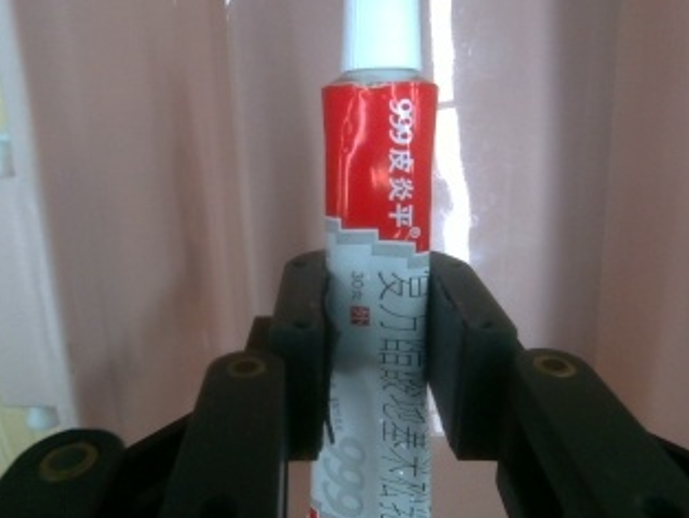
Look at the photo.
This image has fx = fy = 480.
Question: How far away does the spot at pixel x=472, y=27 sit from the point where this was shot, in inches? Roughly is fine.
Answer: 7 in

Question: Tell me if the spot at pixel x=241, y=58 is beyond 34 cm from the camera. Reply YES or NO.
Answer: NO

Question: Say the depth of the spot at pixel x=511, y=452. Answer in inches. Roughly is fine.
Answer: 3 in

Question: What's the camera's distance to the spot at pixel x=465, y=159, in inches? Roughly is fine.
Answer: 7 in

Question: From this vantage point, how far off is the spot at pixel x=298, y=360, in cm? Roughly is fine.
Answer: 7 cm

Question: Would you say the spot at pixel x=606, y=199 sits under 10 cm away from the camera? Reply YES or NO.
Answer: NO

